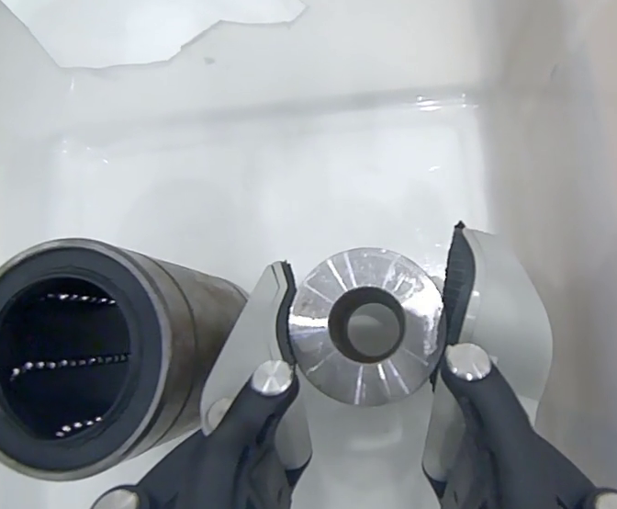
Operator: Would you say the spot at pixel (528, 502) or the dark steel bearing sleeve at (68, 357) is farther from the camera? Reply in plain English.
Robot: The dark steel bearing sleeve at (68, 357), by depth.
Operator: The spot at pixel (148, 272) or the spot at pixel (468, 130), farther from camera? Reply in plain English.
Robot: The more distant is the spot at pixel (468, 130).
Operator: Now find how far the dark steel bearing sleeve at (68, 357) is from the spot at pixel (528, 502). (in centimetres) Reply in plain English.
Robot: Roughly 11.1 cm in a straight line.
